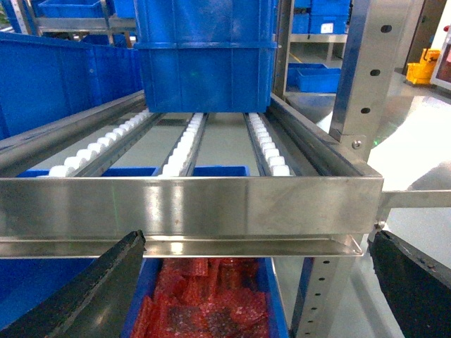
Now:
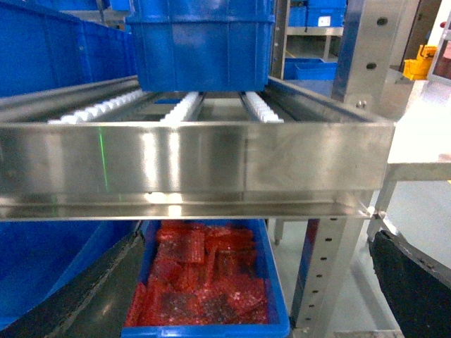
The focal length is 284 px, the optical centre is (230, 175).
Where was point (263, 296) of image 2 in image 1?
[264, 311]
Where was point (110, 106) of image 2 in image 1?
[120, 133]
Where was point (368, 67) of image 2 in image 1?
[362, 111]
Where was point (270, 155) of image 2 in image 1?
[270, 204]
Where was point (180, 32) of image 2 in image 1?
[186, 57]
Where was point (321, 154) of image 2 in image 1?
[316, 203]
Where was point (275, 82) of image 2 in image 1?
[276, 104]
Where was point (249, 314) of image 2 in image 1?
[250, 328]
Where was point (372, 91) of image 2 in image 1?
[366, 131]
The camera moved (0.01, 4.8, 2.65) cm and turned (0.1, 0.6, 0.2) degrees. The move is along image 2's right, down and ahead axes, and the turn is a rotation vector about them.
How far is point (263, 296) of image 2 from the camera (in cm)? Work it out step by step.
Same point in image 1: (264, 311)
Lens distortion: small
With the camera's turn undone = (264, 311) rotated by (-0.1, -0.6, -0.2) degrees = (261, 311)
Disparity in y = 311 − 296 = 15 px
Pixels from centre = 311 − 175 = 136 px
Depth = (focal length × move down − pixels from centre × move ahead) / disparity = (284 × 4.8 − 136 × 2.65) / 15 = (1363.2 − 360.4) / 15 = 1002.8 / 15 = 66.9 cm
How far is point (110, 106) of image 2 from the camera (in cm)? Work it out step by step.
Same point in image 1: (120, 133)
Lens distortion: small
With the camera's turn undone = (120, 133) rotated by (-0.1, -0.6, -0.2) degrees = (116, 134)
Disparity in y = 134 − 106 = 28 px
Pixels from centre = 134 − 175 = -41 px
Depth = (focal length × move down − pixels from centre × move ahead) / disparity = (284 × 4.8 − (-41) × 2.65) / 28 = (1363.2 − (-108.65)) / 28 = 1471.85 / 28 = 52.6 cm
